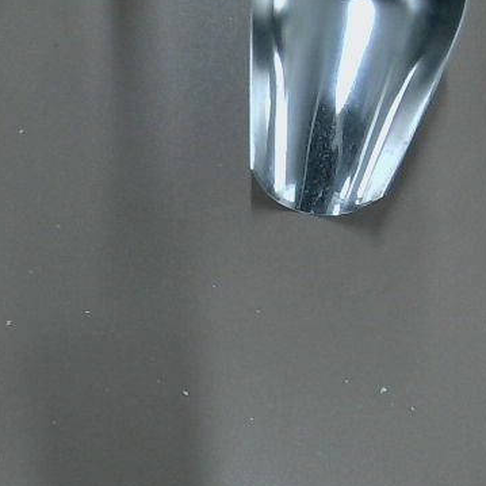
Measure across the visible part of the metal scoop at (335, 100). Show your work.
Real span ≈ 8.6 cm
Edge pixels: (249, 100), (431, 100)
Apparent span = 431 - 249 = 182 px
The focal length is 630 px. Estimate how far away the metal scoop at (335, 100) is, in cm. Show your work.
Depth = focal length * real span / apparent span = 630 * 8.6 / 182 = 29.8 cm
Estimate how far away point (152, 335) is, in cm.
33.3
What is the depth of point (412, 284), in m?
0.322
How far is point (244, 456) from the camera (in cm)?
33.0
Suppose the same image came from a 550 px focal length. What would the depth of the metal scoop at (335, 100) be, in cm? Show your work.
Depth = focal length * real span / apparent span = 550 * 8.6 / 182 = 26.0 cm
